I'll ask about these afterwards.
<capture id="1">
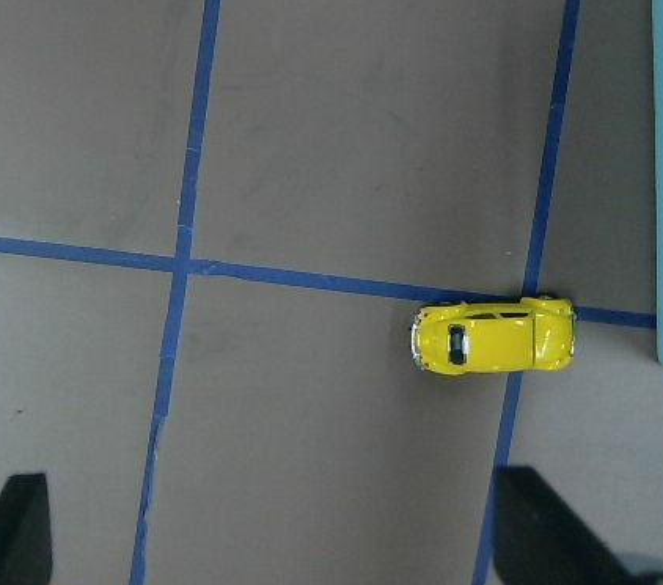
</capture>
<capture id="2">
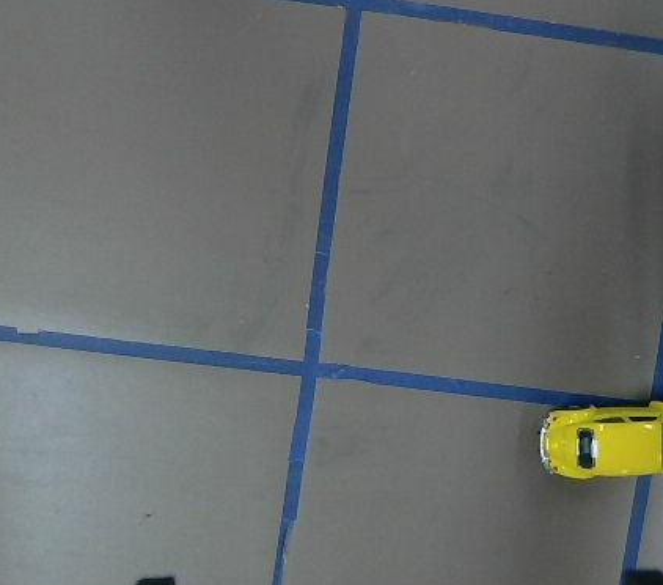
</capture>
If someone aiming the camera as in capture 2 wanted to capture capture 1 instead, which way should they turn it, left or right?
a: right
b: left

a

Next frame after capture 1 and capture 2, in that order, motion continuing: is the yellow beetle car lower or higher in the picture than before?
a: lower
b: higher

a

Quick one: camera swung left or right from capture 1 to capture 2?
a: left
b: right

a

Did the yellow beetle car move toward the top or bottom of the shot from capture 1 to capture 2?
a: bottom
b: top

a

